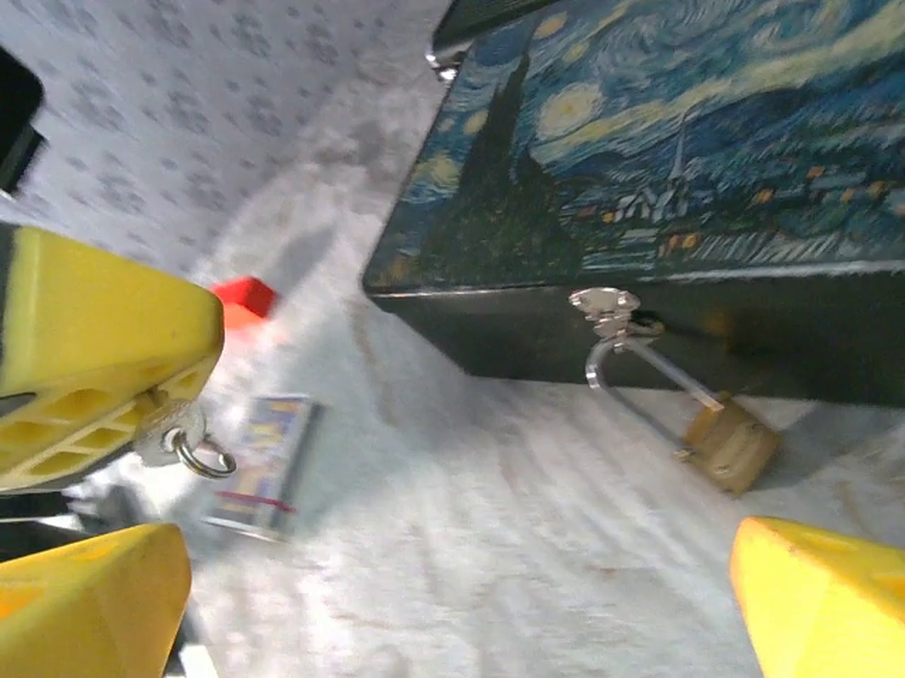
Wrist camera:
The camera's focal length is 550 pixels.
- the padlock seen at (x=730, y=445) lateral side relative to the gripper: right
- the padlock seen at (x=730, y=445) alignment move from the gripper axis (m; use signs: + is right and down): (0.096, 0.044)
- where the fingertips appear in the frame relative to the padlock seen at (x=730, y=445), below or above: below
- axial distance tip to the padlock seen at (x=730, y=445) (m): 0.089
